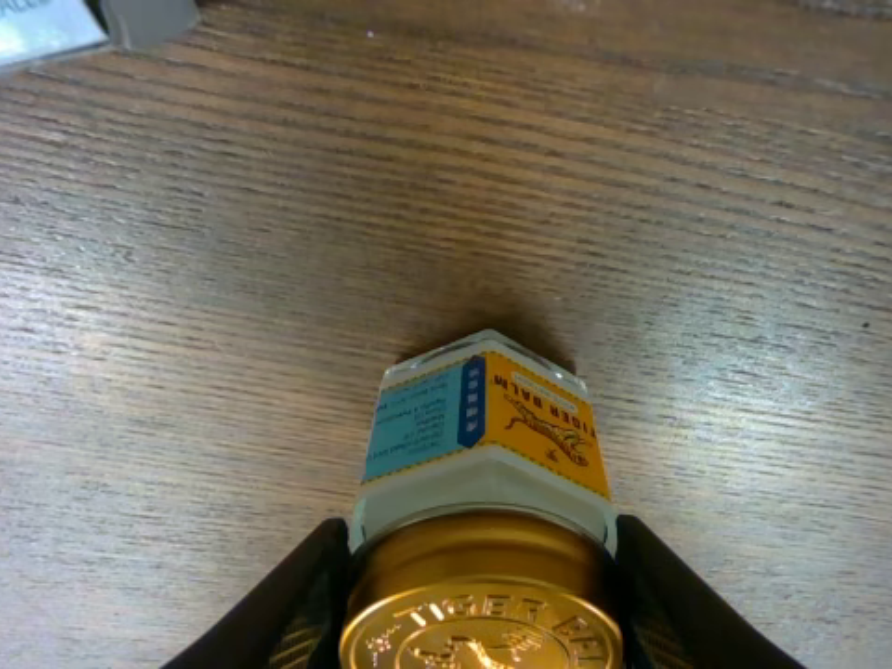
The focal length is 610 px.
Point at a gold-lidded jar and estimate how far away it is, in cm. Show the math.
Position in the image: (478, 593)
Edge pixels: (354, 589), (604, 589)
Span in pixels = 604 - 354 = 250 px
Real span ≈ 3.2 cm
Depth = focal length × real span / span in pixels = 610 × 3.2 / 250 = 7.8 cm
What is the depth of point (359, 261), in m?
0.10
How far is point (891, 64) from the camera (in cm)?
8.6
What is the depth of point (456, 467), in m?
0.08
